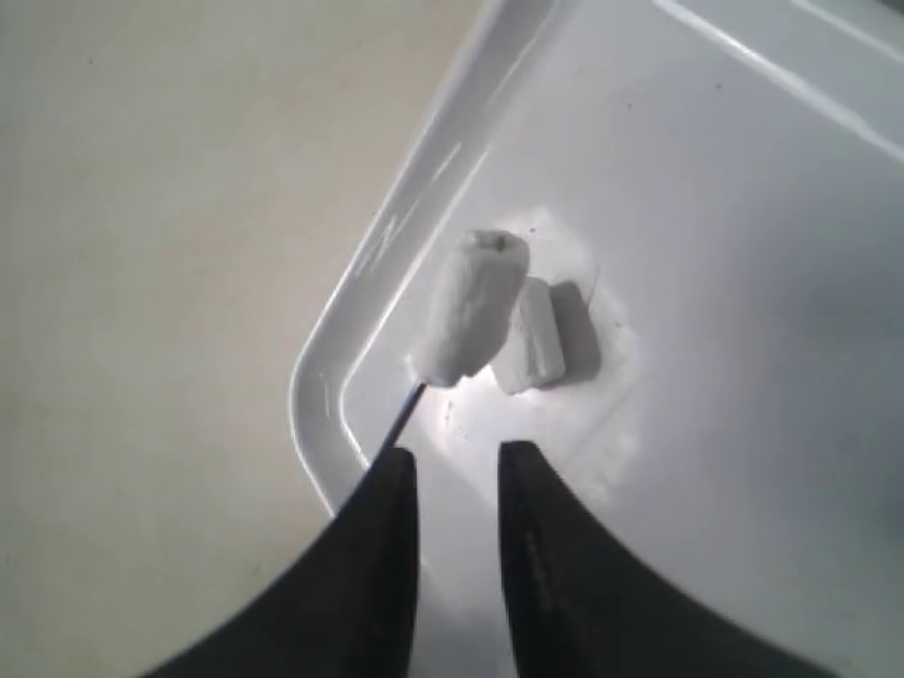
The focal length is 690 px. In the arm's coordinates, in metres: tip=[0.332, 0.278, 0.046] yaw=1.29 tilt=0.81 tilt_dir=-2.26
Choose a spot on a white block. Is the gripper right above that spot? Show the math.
White block: pixel (528, 360)
Going straight down, the gripper lands at: (636, 444)
Offset right in the image ≈ -0.022 m
Offset up in the image ≈ 0.019 m
Image right, in the arm's axes = (cos(yaw), sin(yaw)) = (cos(1.29), sin(1.29)) = (0.277, 0.961)
Image up, in the arm's axes = (-sin(yaw), cos(yaw)) = (-0.961, 0.277)
Move = offset right * image right + offset up * image up = -0.022 * (0.277, 0.961) + 0.019 * (-0.961, 0.277) = (-0.024, -0.016) m
New position = tip + move = (0.332, 0.278) + (-0.024, -0.016) = (0.308, 0.262) m
Length of the move = sqrt((-0.024)^2 + (-0.016)^2) = 0.029 m
Lined up (within 0.02 m)? 0.029 >= 0.02, so no
